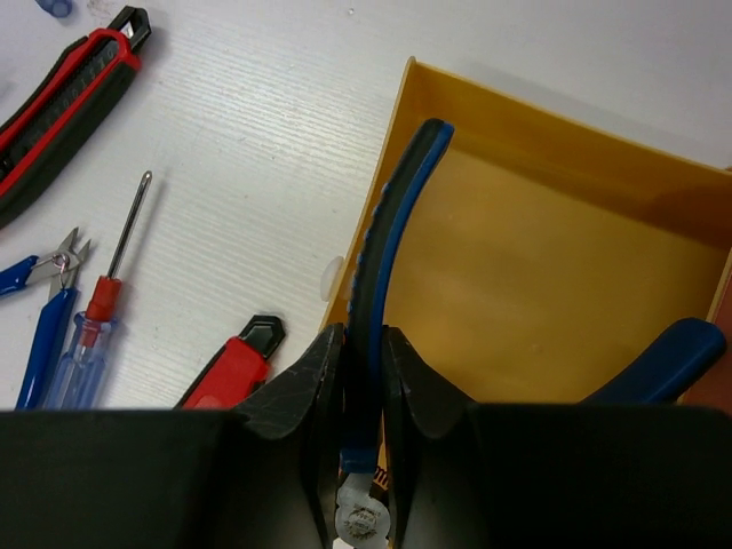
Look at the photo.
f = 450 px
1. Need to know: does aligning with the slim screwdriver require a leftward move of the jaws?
Yes.
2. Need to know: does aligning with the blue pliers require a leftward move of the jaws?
Yes.
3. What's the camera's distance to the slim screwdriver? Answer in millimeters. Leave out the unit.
235
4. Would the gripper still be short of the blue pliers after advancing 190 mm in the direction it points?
No.
